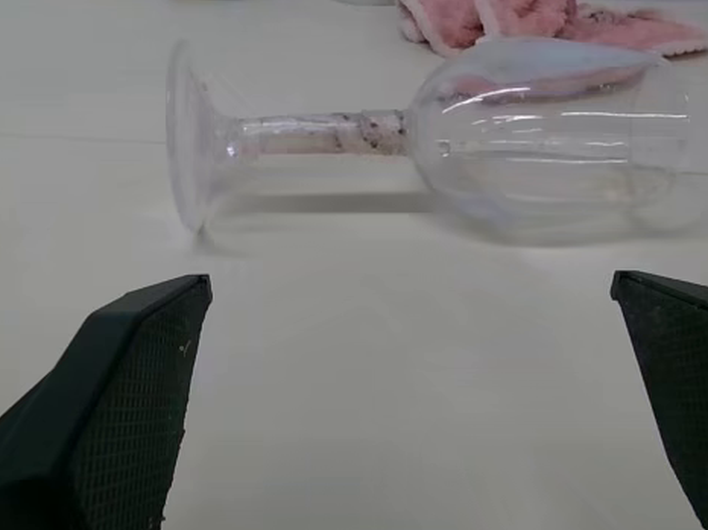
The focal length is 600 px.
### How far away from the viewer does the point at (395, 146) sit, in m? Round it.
0.23 meters.

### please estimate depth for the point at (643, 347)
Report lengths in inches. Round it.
4 inches.

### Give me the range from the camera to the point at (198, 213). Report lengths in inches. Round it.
9 inches.

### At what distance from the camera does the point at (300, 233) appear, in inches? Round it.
9 inches.

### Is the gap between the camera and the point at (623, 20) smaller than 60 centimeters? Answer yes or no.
Yes.

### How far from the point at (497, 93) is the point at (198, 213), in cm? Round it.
12 centimeters.

